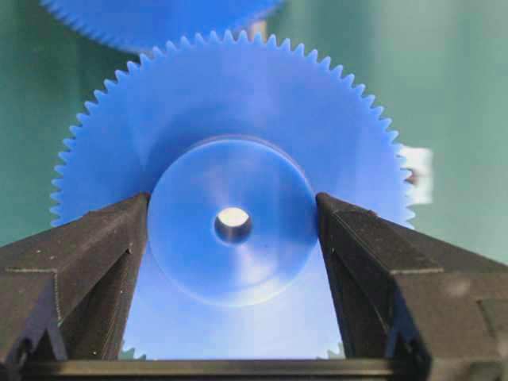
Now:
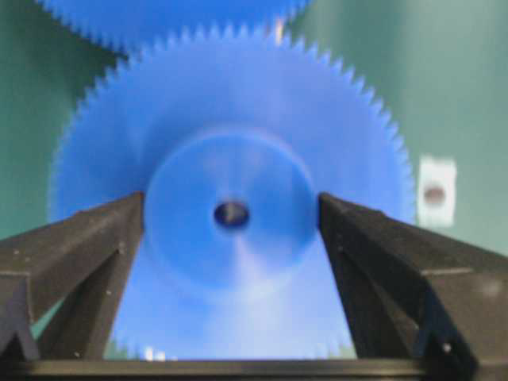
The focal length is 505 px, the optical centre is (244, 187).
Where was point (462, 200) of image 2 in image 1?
[439, 182]
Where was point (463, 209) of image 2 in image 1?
[441, 191]
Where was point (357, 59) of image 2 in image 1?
[335, 56]
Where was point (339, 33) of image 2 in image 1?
[317, 33]
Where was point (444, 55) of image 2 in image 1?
[414, 49]
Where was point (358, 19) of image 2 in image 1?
[334, 20]
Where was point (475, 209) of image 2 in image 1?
[453, 191]
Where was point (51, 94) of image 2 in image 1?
[54, 99]
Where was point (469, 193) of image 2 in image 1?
[446, 176]
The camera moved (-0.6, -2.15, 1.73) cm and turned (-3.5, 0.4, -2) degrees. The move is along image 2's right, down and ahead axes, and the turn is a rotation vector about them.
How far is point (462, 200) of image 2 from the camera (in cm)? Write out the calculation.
Same point in image 1: (439, 182)
Lens distortion: small
Corrected for the turn = (439, 182) rotated by (3.5, -0.4, 2) degrees = (436, 158)
Parallax in y = 158 - 200 = -42 px
Pixels from centre = 158 - 187 = -29 px
Depth = (focal length * move down - pixels from centre * move ahead) / parallax = (505 * (-2.15) - (-29) * 1.73) / (-42) = (-1085.75 - (-50.17)) / (-42) = -1035.58 / (-42) = 24.7 cm
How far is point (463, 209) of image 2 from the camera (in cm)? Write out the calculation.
Same point in image 1: (441, 191)
Lens distortion: small
Corrected for the turn = (441, 191) rotated by (3.5, -0.4, 2) degrees = (437, 167)
Parallax in y = 167 - 209 = -42 px
Pixels from centre = 167 - 187 = -20 px
Depth = (focal length * move down - pixels from centre * move ahead) / parallax = (505 * (-2.15) - (-20) * 1.73) / (-42) = (-1085.75 - (-34.6)) / (-42) = -1051.15 / (-42) = 25.0 cm
